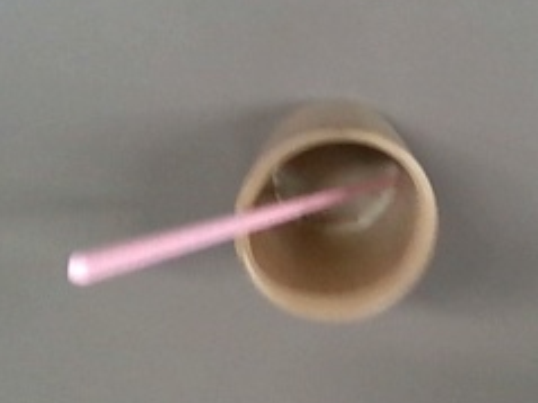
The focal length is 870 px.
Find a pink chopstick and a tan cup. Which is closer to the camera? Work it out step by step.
Pink chopstick: pixel (129, 255), depth ~ 28.6 cm
Tan cup: pixel (334, 266), depth ~ 41.4 cm
Comparison: 28.6 < 41.4
Answer: pink chopstick
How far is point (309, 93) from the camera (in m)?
0.469
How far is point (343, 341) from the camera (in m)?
0.497
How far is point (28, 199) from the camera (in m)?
0.483
